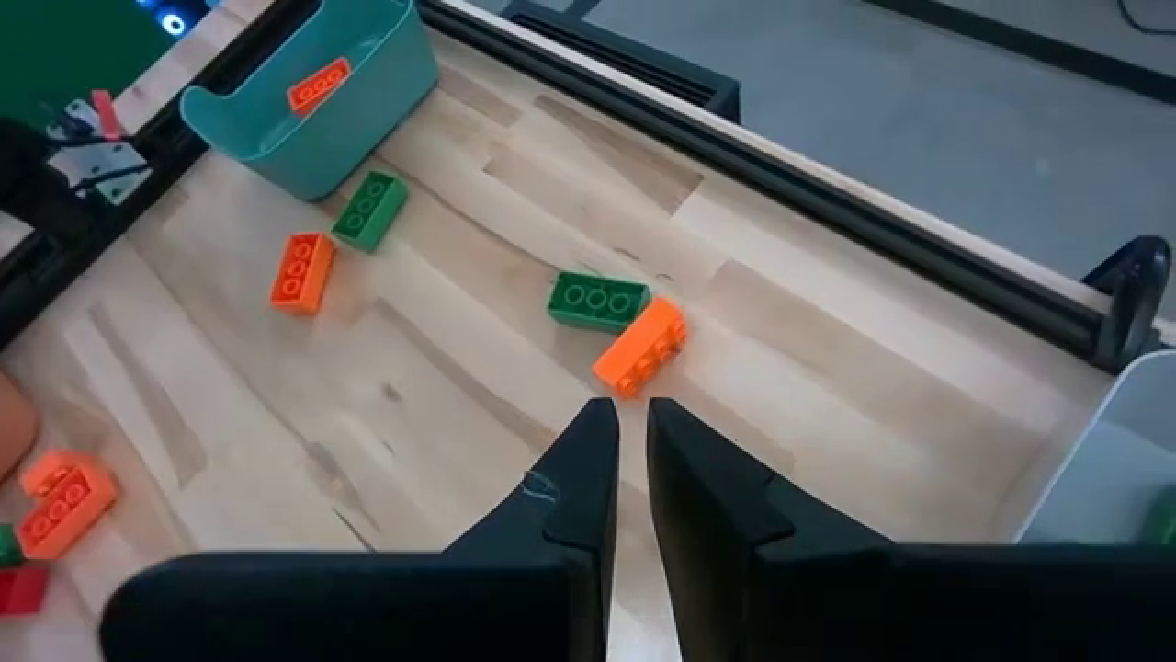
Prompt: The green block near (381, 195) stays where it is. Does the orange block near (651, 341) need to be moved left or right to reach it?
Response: left

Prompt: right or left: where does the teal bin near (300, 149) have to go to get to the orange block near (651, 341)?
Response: right

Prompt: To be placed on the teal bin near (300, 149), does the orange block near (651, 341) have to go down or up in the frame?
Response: up

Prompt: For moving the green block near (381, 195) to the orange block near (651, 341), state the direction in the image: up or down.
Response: down

